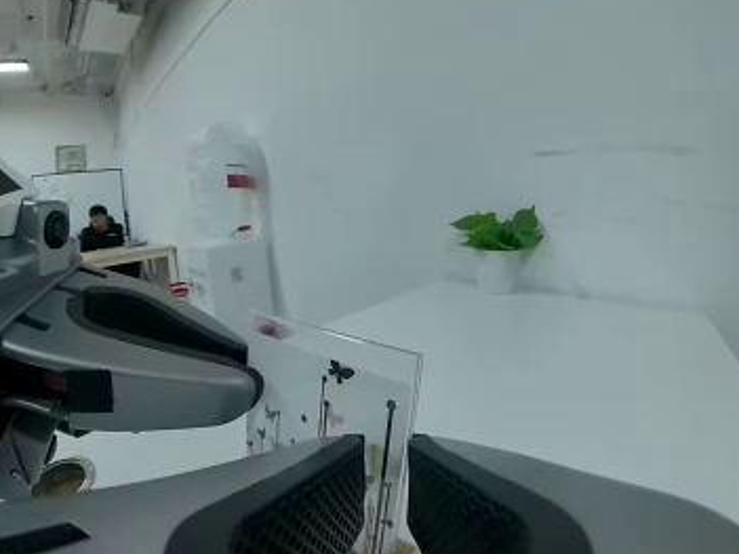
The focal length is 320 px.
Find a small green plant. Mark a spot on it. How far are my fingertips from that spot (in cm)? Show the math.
Where the fingertips would meet: at (380, 423), depth ≈ 10.7 cm
Small green plant: at (487, 232), depth ≈ 63.7 cm
Forward = object depth − fingertip depth = 63.7 − 10.7 = 53.0 cm
Right of the fingertips ≈ 18.5 cm
Down from the fingertips ≈ -13.5 cm
Distance = √(forward² + right² + down²) = √(53.0² + 18.5² + (-13.5)²) = 57.7 cm
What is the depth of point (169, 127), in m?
1.92
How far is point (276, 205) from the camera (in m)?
1.22
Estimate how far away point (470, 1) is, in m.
0.63
